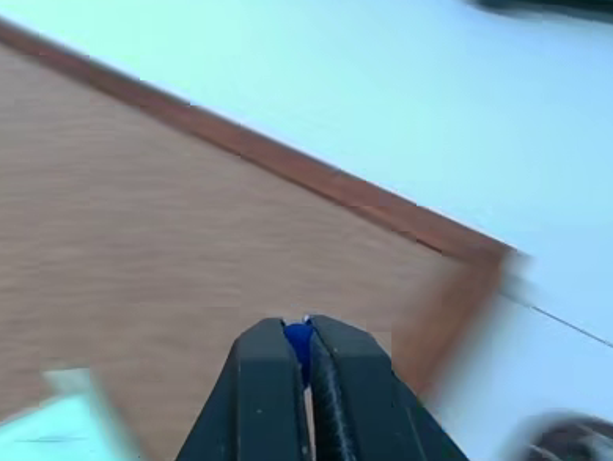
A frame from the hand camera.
For point (x=206, y=183) and point (x=563, y=365), how much farther from the camera is the first? No need to be exact. -> Approx. 3 centimetres
For point (x=439, y=241) and point (x=444, y=406), how much farther from the camera is the first? No need to be exact. -> Approx. 4 centimetres
For point (x=16, y=137) and point (x=495, y=348), how much farther from the camera is the first? No need to be exact. -> Approx. 4 centimetres
What's the distance from my viewpoint to point (x=227, y=260)? No need to be exact. -> Approx. 22 centimetres
